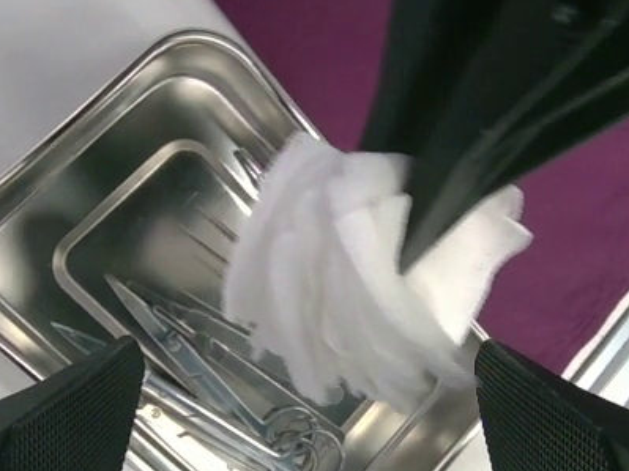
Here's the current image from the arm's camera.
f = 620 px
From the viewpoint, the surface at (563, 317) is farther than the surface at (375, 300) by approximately 10 in.
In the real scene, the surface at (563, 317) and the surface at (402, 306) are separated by 11 in, point to point.
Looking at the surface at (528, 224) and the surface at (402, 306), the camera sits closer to the surface at (402, 306).
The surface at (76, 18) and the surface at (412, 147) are 8 in apart.
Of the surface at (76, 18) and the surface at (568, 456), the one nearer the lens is the surface at (568, 456).
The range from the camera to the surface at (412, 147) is 5 in.
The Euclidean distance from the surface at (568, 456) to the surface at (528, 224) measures 11 in.
